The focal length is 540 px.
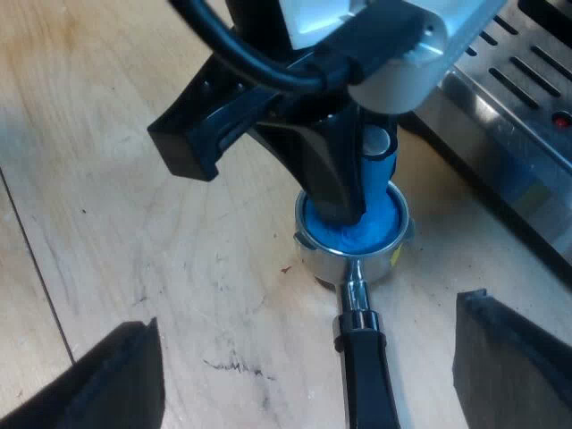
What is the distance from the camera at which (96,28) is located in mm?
436

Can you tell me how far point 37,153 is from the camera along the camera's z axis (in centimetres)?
37.2

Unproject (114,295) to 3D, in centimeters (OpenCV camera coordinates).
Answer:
(-10.2, 4.1, 31.2)

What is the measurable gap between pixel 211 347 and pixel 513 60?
231 millimetres

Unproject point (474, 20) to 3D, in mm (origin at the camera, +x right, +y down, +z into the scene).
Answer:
(53, -60, 161)

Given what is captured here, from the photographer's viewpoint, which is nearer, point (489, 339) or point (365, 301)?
point (489, 339)

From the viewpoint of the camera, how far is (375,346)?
0.863ft

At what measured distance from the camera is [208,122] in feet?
0.583

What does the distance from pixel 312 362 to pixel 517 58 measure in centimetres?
20.4

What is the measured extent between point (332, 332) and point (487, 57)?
0.582 feet

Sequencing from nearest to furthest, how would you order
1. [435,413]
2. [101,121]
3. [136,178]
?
1. [435,413]
2. [136,178]
3. [101,121]

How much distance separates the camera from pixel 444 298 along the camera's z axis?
0.298 metres

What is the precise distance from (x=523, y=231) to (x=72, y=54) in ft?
1.133

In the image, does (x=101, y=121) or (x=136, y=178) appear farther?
(x=101, y=121)

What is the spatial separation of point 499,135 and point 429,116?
48mm

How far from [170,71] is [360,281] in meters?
0.225

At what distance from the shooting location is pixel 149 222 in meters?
0.336

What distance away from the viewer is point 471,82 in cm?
30.4

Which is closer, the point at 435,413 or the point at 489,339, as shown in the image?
the point at 489,339

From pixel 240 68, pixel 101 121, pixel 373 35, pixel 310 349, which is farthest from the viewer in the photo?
pixel 101 121

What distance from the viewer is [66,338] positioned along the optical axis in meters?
0.301

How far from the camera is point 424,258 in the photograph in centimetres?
31.1

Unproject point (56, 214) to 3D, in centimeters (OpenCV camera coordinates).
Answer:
(-14.8, -0.6, 34.4)
